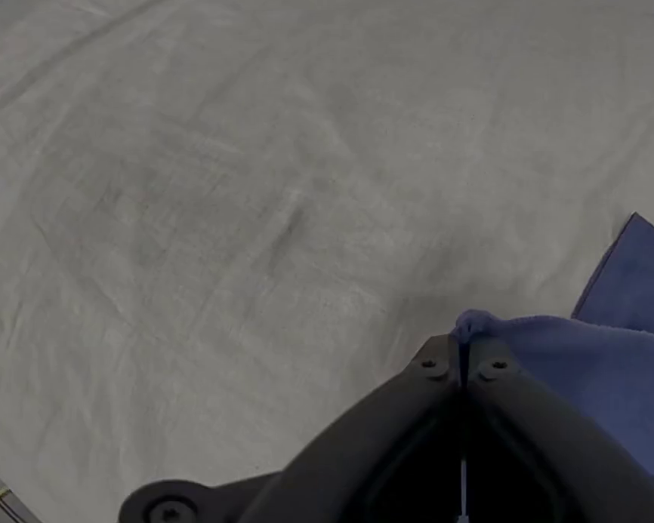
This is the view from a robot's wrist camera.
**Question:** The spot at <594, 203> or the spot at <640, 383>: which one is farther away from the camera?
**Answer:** the spot at <594, 203>

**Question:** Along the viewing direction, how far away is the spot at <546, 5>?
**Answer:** 0.499 m

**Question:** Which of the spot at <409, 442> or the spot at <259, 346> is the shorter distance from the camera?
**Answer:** the spot at <409, 442>

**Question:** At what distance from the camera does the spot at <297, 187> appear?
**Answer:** 0.320 m

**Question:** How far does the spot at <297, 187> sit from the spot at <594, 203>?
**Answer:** 0.241 m

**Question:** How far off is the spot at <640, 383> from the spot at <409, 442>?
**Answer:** 0.217 m

